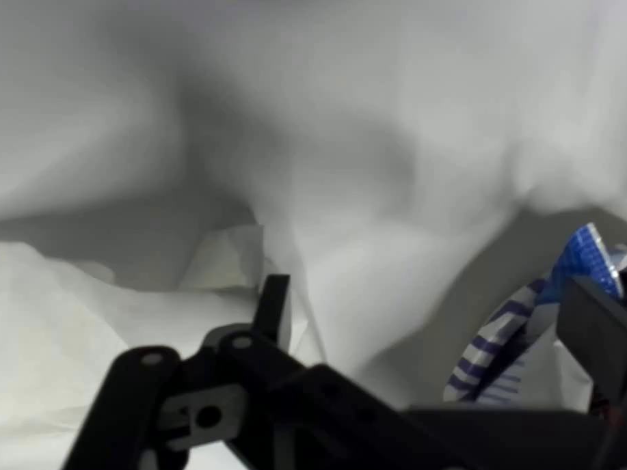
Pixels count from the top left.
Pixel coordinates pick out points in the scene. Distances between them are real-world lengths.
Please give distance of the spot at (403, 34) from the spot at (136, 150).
10.2 cm

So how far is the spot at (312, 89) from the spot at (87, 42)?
7.3 cm

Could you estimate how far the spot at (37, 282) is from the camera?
17.6 cm

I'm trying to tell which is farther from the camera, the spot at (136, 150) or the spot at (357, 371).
The spot at (357, 371)

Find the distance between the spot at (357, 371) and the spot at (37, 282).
13.8 cm

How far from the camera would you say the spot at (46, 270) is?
17.5 cm

